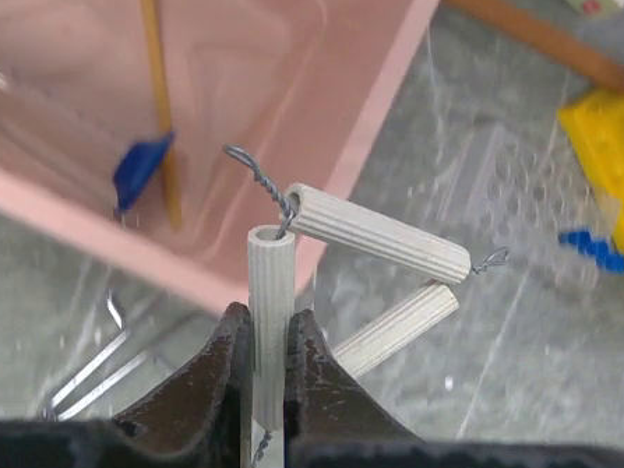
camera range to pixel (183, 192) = 367 millimetres
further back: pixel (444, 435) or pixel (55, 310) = pixel (444, 435)
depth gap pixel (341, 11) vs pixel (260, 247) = 221 millimetres
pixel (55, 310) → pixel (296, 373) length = 286 millimetres
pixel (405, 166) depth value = 438 millimetres
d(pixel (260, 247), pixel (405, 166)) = 323 millimetres
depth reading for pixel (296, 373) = 98 millimetres
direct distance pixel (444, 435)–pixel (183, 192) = 262 millimetres
